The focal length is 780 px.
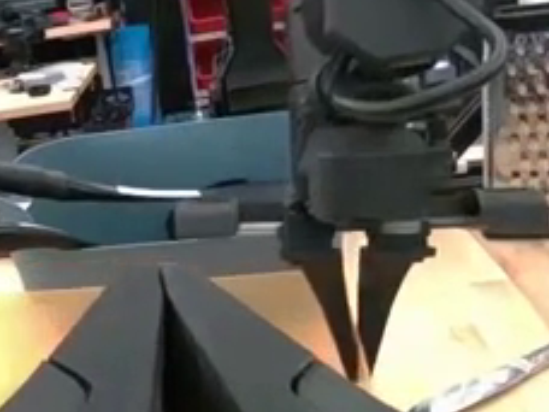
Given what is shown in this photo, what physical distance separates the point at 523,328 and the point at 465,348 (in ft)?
0.151

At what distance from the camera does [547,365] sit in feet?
1.719

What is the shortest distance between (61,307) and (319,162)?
0.256 metres

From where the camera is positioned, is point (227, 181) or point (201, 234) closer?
point (201, 234)

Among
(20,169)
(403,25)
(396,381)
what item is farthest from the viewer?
(20,169)

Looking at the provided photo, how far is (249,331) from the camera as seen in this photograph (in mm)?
83

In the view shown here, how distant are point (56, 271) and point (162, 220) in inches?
4.27

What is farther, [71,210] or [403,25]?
[71,210]

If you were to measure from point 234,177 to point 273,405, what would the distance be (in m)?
0.622

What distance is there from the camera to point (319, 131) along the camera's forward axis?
0.378 metres

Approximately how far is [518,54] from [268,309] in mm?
322

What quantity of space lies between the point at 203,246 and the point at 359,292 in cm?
15.5

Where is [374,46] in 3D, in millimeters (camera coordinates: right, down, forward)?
(39, -66, 340)

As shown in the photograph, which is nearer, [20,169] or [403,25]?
[403,25]

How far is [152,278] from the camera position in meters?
0.097

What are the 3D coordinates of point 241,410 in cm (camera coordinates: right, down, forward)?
(-0.3, 1.7, 6.7)

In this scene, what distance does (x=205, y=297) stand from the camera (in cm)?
9.2

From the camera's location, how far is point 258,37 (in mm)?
728

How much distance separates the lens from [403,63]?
0.344 m

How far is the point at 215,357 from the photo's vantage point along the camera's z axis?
0.250 ft

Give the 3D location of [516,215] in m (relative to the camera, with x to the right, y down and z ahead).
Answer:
(0.111, 0.004, 0.408)

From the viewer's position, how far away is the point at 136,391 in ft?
0.224

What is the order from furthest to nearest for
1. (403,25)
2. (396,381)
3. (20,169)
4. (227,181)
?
(227,181)
(20,169)
(396,381)
(403,25)
